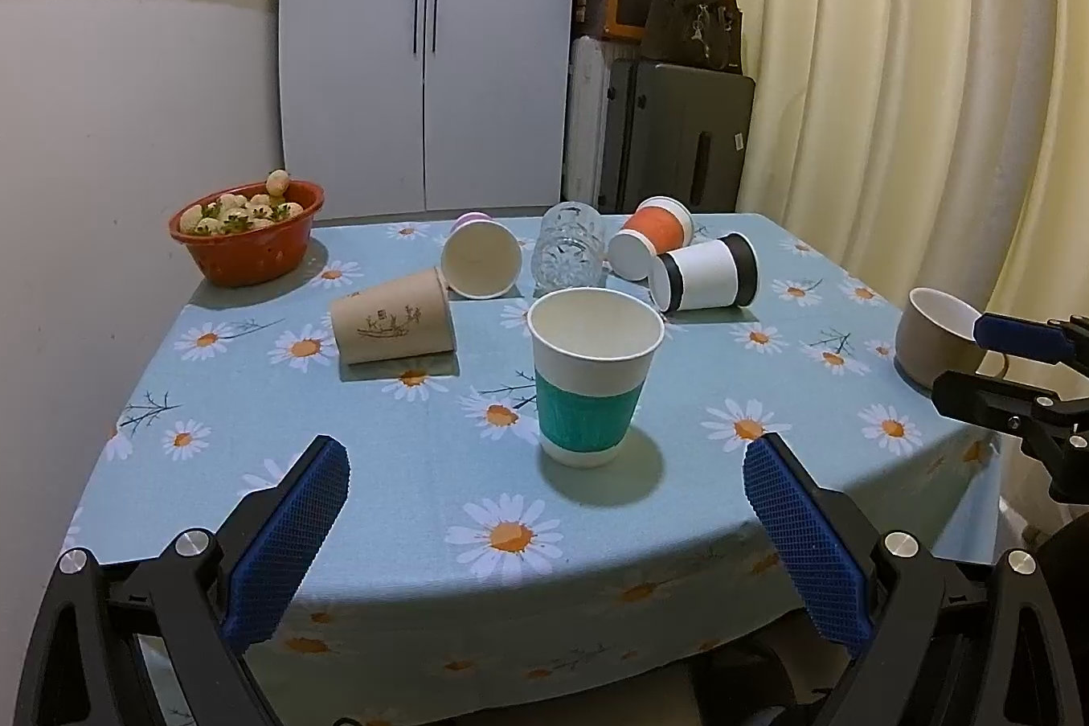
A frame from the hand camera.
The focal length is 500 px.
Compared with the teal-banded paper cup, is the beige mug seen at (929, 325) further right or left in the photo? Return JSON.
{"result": "right"}
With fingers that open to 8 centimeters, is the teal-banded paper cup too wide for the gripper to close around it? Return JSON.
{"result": false}
